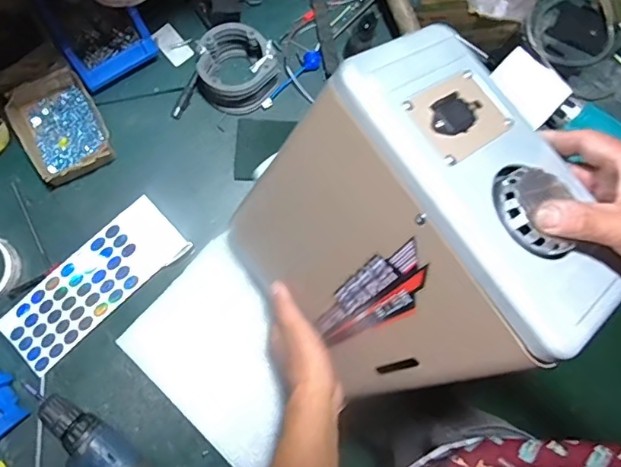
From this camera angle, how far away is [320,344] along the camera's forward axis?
0.545m

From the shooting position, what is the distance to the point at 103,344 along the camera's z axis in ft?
2.182

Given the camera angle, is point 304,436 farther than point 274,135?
No

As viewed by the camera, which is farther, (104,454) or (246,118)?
(246,118)

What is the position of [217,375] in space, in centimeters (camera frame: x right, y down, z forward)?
(-13.0, 19.4, 68.8)

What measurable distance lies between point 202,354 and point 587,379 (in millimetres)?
1271

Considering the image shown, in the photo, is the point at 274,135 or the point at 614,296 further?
the point at 274,135

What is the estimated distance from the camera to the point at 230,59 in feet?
2.425

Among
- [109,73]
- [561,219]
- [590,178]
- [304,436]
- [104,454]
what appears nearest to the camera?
[561,219]

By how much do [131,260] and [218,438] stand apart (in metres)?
0.263

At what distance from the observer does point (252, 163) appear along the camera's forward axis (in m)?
0.719

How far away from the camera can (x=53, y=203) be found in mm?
689

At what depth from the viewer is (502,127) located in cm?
40.7

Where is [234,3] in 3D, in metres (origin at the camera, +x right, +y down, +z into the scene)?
(-0.110, -0.332, 0.701)

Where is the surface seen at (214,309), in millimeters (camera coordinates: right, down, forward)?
(-137, 106, 701)

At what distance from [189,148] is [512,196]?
1.577ft

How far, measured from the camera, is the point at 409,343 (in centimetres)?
45.4

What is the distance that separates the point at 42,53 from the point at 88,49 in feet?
0.250

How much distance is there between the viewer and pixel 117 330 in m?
0.668

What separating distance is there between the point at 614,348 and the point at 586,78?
991mm

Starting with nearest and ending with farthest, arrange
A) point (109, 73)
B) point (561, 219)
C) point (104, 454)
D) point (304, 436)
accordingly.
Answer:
point (561, 219)
point (304, 436)
point (104, 454)
point (109, 73)

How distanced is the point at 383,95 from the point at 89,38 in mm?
524

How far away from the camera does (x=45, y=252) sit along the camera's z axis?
68.0 centimetres
